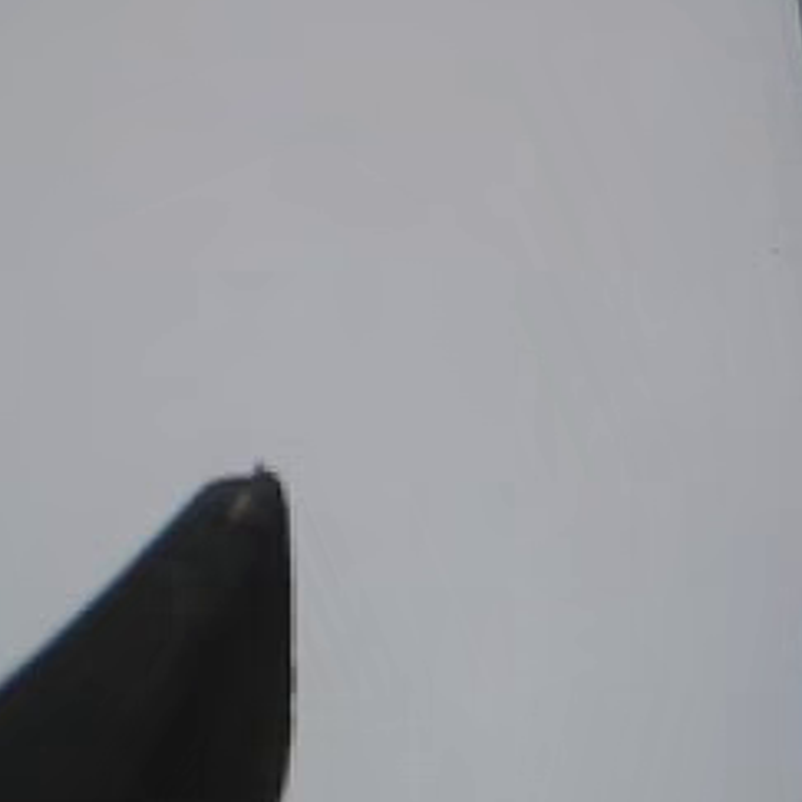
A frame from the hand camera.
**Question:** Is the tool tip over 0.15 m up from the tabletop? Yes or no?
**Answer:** Yes

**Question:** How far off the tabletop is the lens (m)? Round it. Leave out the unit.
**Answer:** 0.33

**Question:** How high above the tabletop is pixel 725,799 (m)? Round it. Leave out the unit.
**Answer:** 0.00

